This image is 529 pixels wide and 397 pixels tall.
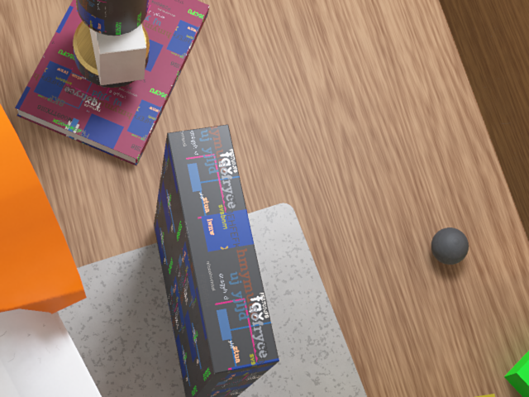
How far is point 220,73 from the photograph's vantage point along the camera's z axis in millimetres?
1107

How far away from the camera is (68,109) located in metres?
1.039

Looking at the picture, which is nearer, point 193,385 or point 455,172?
point 193,385

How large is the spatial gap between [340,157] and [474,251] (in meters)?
0.192

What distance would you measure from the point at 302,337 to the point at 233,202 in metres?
0.304

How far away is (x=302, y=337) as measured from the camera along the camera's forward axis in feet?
3.355

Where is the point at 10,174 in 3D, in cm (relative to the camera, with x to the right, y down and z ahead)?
(-9.7, -0.9, 35.3)

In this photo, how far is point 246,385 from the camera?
34.33 inches

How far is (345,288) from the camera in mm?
1048

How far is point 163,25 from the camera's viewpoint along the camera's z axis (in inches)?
42.90

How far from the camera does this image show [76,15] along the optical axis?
1076 mm

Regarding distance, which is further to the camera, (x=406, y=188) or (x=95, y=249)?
(x=406, y=188)

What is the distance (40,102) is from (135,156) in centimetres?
12.3

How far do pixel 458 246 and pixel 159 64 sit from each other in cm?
40.1

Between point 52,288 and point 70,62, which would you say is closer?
point 52,288

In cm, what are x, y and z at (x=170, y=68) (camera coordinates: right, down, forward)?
(-10.9, -15.2, 107.4)

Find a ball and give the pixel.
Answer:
(450, 246)

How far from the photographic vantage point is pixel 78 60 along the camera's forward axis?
102.9cm
